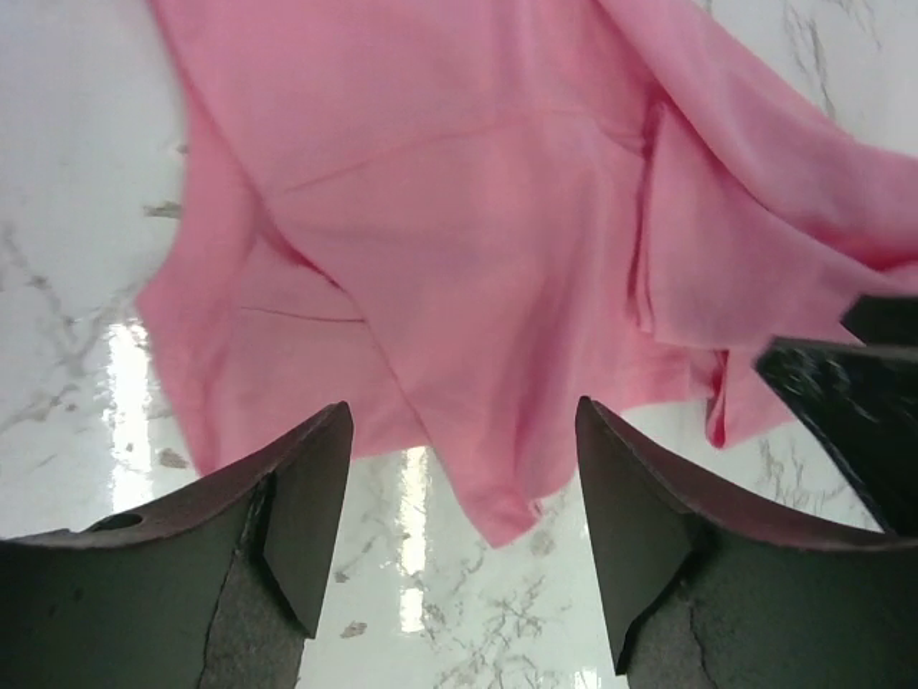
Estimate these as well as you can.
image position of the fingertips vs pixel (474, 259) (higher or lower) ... lower
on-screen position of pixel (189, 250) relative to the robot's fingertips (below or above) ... above
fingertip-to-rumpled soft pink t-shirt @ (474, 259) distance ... 11.2 centimeters
